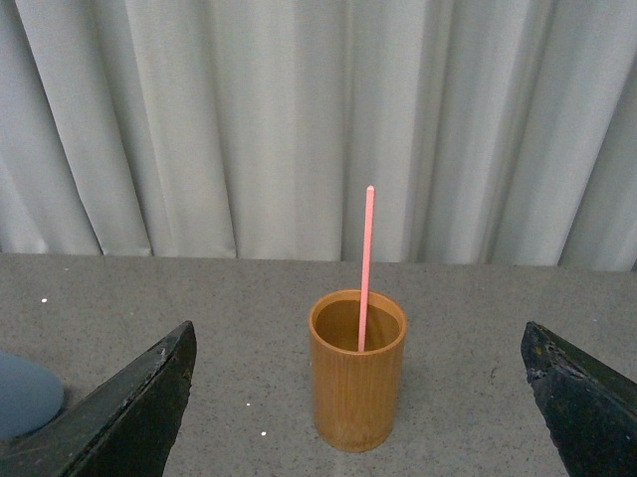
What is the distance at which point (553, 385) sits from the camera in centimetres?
8.7

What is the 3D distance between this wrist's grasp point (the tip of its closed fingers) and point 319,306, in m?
0.256

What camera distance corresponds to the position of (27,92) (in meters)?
0.519

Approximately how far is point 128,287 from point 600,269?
0.759 meters

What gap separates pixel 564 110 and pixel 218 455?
1.982 feet

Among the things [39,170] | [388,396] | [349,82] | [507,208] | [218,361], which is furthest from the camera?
[507,208]

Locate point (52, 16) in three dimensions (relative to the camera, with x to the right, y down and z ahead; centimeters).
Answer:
(-31.0, -26.5, 45.6)

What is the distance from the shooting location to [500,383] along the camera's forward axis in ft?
1.419

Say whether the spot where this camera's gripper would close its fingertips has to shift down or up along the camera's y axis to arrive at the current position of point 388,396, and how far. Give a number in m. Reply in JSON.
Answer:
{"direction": "down", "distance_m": 0.109}

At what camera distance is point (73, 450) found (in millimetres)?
60

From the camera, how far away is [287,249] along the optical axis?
64.1cm

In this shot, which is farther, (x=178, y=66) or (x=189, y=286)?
(x=189, y=286)

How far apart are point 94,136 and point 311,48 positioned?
12.40 inches

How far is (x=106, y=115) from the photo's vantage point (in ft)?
1.750

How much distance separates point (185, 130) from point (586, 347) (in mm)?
580

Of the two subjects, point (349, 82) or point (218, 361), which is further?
point (349, 82)

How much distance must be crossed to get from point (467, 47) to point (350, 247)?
13.27 inches

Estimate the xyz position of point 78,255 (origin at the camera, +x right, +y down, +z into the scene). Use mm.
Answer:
(-399, 20, 652)

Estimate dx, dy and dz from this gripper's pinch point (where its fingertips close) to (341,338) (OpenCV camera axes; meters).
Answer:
(0.014, 0.069, 0.283)

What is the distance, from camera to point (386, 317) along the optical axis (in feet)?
1.173

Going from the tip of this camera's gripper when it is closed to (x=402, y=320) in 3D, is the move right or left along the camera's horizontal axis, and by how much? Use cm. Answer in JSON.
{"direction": "right", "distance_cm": 6.2}

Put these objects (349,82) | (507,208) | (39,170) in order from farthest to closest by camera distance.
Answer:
(507,208), (39,170), (349,82)

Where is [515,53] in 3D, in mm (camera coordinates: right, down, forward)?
(244, -237, 487)

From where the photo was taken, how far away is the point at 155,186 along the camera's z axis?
1.966 ft

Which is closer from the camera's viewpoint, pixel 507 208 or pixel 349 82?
pixel 349 82

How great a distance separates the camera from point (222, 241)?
63.4cm

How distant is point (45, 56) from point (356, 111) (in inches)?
15.62
